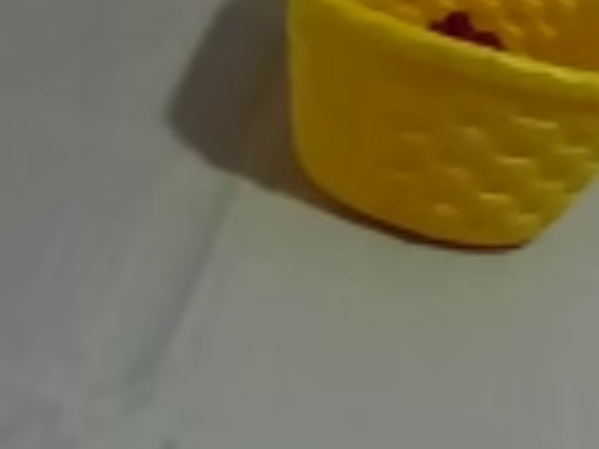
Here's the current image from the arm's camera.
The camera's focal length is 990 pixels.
**At what distance from the camera does the point at (460, 143) appear in m?**
Maybe 0.444m.

**I need the actual distance from the point at (234, 173) to the point at (346, 244), not the on-screen one. (in m)**
Straight line: 0.072m.

**Of the two, the point at (138, 54) and the point at (346, 244), which is closest to the camera?**
Pretty sure it's the point at (346, 244).

**From this vantage point, how far off is the point at (536, 57) in m?**
Somewhere near 0.617m.

**What's the distance from my viewpoint to the point at (234, 173) in m?**
Estimated at 0.506m.

**Going by depth from the camera, is the point at (407, 404) the nearer one relative to the point at (227, 242)?**
Yes

